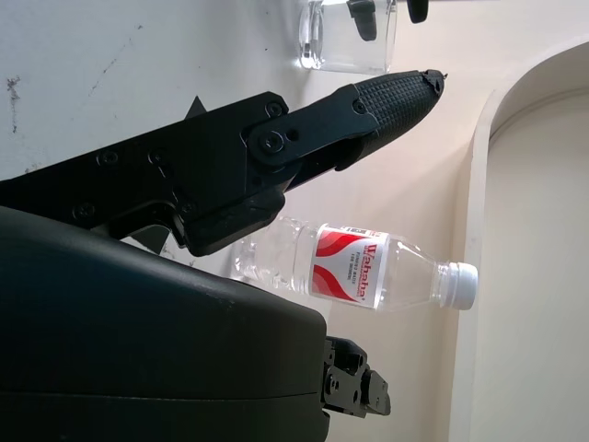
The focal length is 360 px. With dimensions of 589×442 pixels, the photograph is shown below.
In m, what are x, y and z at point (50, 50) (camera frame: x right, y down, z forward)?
(-0.082, -0.056, 0.117)

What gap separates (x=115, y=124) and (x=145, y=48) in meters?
0.038

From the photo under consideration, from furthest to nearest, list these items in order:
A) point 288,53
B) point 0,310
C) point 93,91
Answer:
point 288,53
point 93,91
point 0,310

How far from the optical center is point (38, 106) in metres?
0.116

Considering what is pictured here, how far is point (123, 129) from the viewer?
15.3 cm

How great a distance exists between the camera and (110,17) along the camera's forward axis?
137 millimetres

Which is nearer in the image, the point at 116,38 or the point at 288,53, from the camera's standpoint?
the point at 116,38

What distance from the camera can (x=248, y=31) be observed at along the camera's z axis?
9.59 inches

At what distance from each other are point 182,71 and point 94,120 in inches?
2.46

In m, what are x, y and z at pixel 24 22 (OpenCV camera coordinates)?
(-0.084, -0.060, 0.108)

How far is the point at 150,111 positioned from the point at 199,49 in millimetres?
52

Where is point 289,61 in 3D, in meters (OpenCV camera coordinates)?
(-0.012, -0.146, 0.327)

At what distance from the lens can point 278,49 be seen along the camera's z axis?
29.8 centimetres

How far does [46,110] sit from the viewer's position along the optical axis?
0.390 ft

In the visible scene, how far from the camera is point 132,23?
147mm

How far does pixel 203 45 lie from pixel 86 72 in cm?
8.3

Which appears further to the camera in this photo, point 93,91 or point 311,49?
point 311,49

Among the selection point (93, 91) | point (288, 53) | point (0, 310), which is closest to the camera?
point (0, 310)

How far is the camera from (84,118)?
133mm

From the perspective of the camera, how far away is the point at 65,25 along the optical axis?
0.120 m

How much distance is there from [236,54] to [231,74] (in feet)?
0.043
